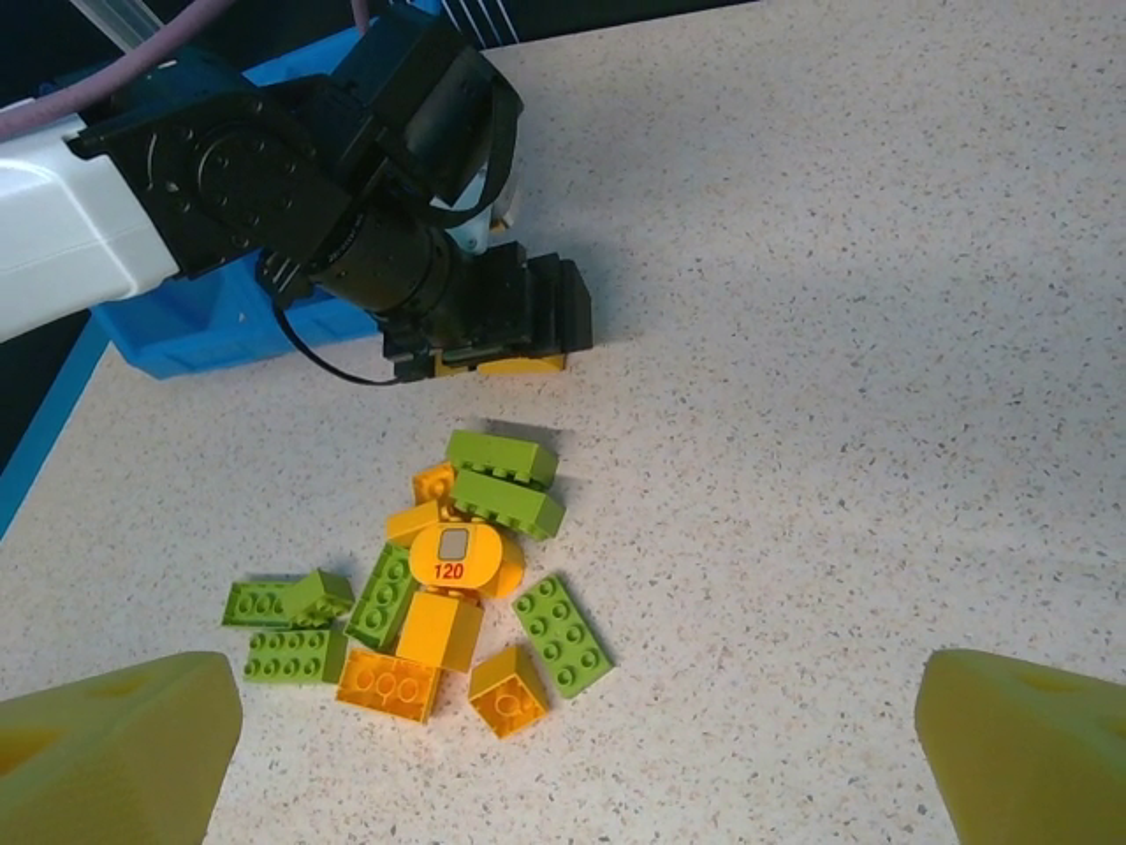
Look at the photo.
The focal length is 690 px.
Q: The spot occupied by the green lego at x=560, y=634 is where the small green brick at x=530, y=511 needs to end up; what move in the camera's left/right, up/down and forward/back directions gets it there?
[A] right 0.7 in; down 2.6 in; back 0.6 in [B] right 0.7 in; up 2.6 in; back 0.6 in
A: A
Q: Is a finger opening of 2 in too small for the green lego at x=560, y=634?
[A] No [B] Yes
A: A
